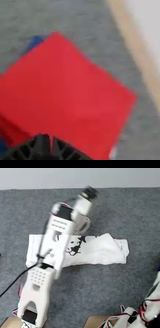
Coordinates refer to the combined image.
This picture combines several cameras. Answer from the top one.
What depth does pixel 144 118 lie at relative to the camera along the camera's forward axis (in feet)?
1.581

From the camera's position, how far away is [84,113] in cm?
37.2

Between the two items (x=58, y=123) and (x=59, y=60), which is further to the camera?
(x=59, y=60)

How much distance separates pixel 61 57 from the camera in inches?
15.67

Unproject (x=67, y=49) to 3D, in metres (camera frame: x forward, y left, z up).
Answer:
(0.411, 0.016, 0.038)

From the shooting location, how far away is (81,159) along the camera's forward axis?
11.2 cm

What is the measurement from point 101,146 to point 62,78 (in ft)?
0.292

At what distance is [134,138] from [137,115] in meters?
0.040

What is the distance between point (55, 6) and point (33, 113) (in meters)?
0.220

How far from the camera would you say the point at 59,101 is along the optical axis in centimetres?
35.9

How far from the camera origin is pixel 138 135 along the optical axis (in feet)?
1.504

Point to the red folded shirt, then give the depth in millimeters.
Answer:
(57, 94), 363 millimeters

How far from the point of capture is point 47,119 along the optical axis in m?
0.336

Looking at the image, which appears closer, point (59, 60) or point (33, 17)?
point (59, 60)

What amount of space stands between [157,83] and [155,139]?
11.7 cm

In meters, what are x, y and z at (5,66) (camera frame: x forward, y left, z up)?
(0.390, 0.089, 0.016)

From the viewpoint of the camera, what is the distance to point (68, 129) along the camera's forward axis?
1.133ft

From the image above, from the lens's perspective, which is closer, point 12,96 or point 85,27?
point 12,96
